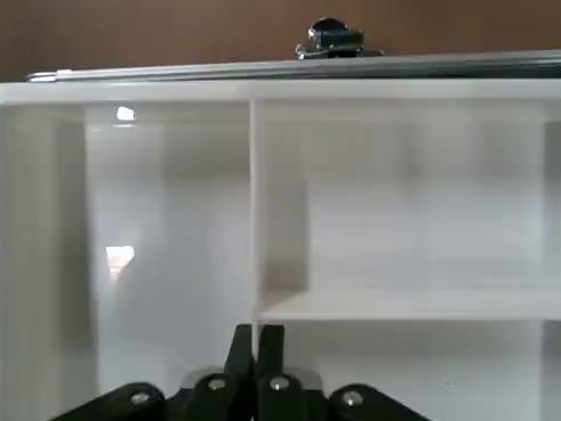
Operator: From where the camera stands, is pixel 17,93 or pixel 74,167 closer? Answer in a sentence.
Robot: Between pixel 17,93 and pixel 74,167, the one more in the foreground is pixel 17,93.
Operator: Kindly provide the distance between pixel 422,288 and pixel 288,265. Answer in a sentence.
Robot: The distance of pixel 422,288 from pixel 288,265 is about 2.0 in.
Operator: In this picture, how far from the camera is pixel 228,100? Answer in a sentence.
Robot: Relative to the camera, pixel 228,100 sits at a depth of 5.4 in.
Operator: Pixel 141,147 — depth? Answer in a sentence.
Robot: Relative to the camera, pixel 141,147 sits at a depth of 6.4 in.
